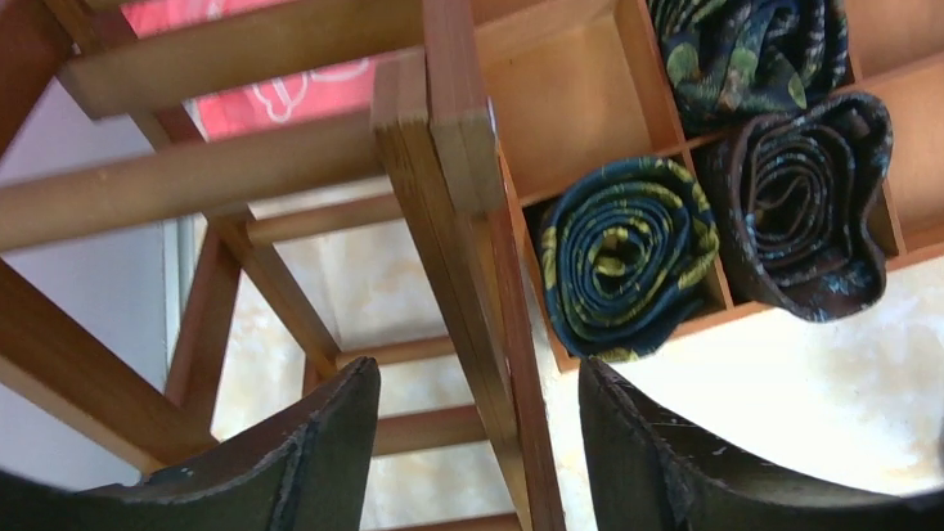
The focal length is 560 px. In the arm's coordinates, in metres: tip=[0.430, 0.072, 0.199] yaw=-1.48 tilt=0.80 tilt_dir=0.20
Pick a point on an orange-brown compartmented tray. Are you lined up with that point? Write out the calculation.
Orange-brown compartmented tray: at (579, 91)
Spot straight below the gripper: (509, 313)
Offset right in the image: about 0.037 m
Offset up in the image: about 0.123 m
Image right, in the arm's axes = (cos(yaw), sin(yaw)) = (cos(-1.48), sin(-1.48)) = (0.091, -0.996)
Image up, in the arm's axes = (-sin(yaw), cos(yaw)) = (0.996, 0.091)
Move = offset right * image right + offset up * image up = 0.037 * (0.091, -0.996) + 0.123 * (0.996, 0.091) = (0.126, -0.026) m
Target = tip + move = (0.430, 0.072) + (0.126, -0.026) = (0.556, 0.046) m
Distance to move = sqrt(0.126^2 + (-0.026)^2) = 0.129 m
Lined up (within 0.02 m)? 0.129 >= 0.02, so no
